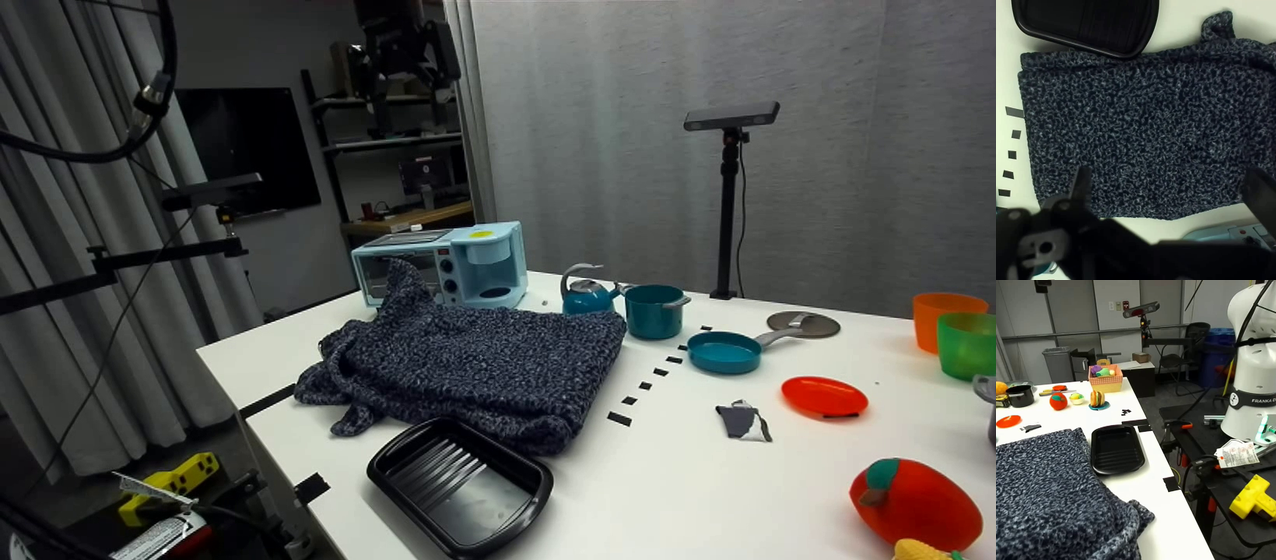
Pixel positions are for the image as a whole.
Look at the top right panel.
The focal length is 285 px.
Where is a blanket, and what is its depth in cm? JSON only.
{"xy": [1144, 128], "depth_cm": 55.9}
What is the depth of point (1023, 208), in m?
0.698
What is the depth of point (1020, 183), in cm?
67.3
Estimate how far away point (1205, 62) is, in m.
0.514
